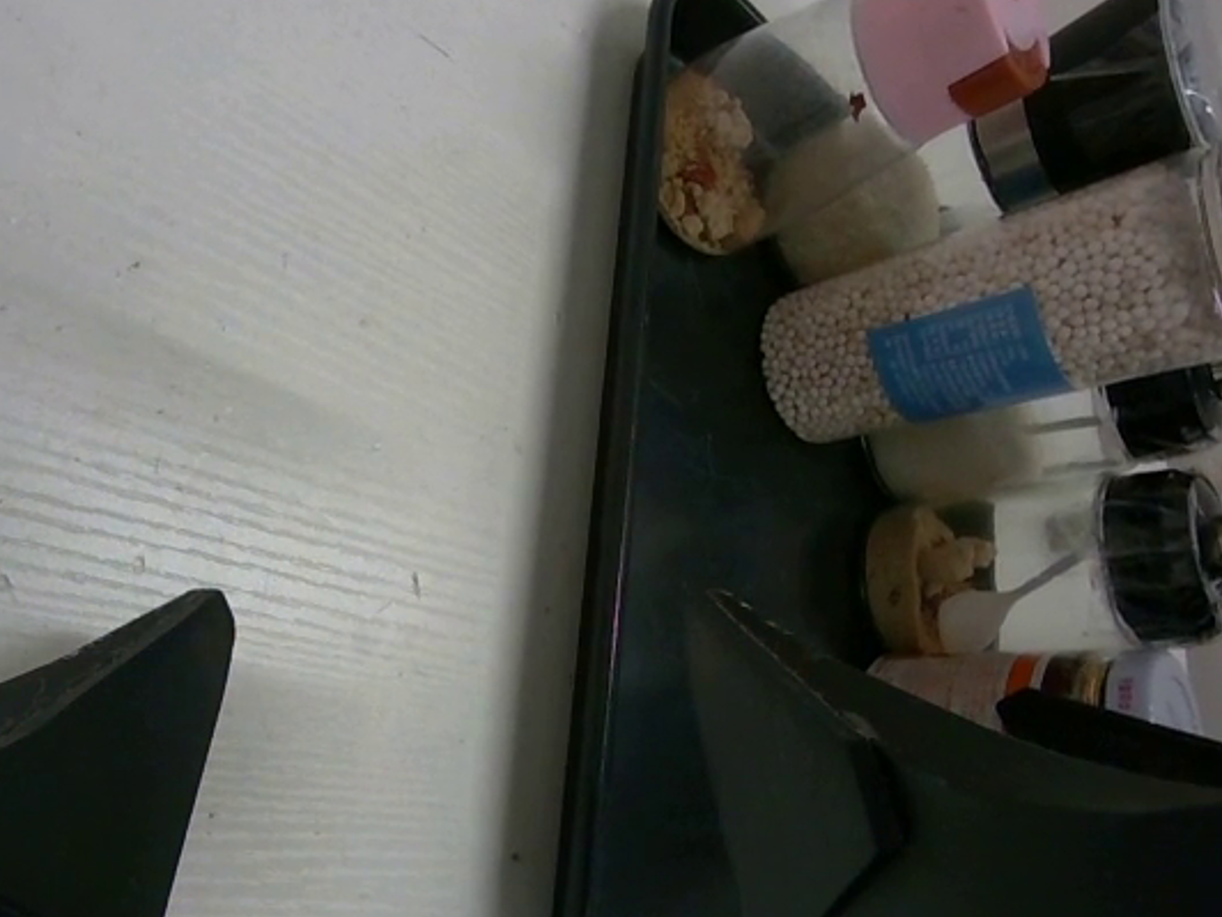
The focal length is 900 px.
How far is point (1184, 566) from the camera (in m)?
0.275
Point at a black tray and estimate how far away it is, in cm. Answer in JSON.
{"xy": [710, 499], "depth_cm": 29.7}
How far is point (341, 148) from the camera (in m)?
0.221
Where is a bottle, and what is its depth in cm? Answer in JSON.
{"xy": [807, 106], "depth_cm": 25.9}
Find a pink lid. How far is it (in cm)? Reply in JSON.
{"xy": [949, 28], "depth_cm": 22.7}
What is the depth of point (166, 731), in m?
0.121
